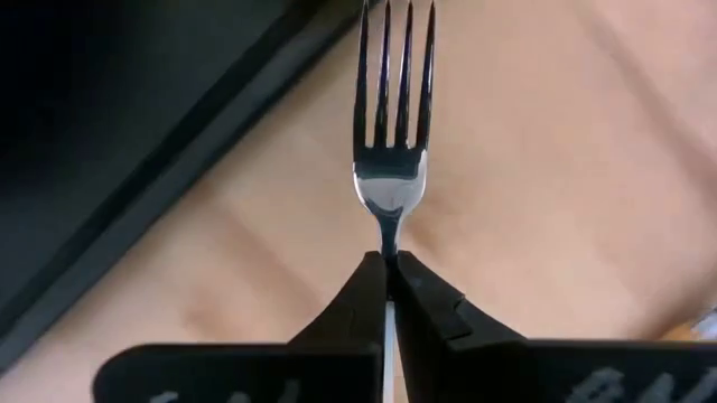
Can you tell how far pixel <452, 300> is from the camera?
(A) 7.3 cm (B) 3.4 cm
(A) 7.3 cm
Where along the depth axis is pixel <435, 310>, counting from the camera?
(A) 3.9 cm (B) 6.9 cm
(B) 6.9 cm
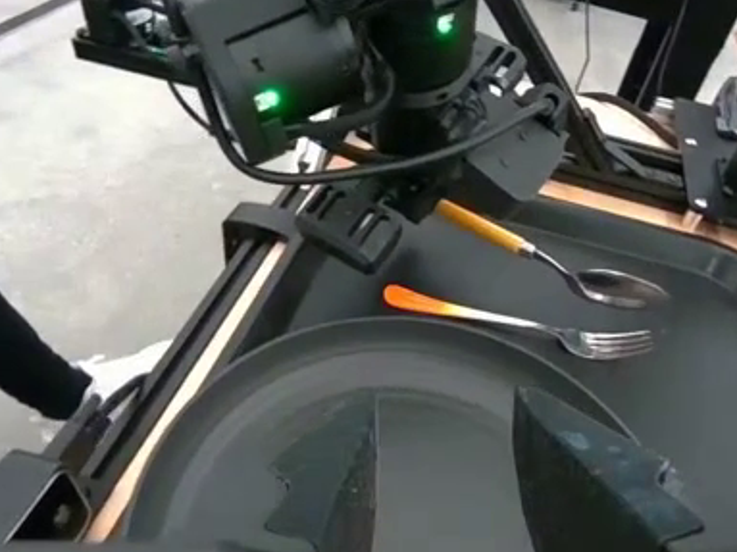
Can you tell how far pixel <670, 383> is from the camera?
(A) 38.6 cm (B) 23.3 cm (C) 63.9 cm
(A) 38.6 cm
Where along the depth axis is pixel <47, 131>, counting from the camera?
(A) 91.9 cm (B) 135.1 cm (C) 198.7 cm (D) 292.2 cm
(C) 198.7 cm
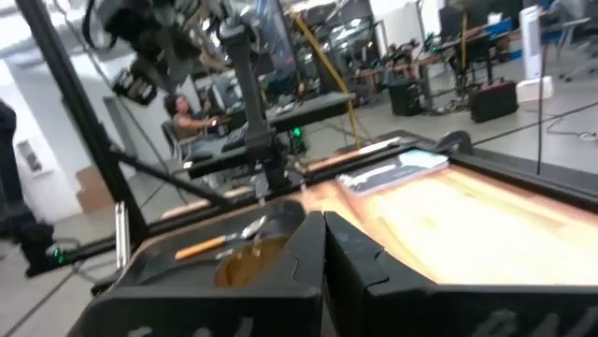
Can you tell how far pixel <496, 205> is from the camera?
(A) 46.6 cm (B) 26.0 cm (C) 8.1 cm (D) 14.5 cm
(A) 46.6 cm
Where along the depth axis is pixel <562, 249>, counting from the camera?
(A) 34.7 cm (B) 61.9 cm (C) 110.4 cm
(A) 34.7 cm
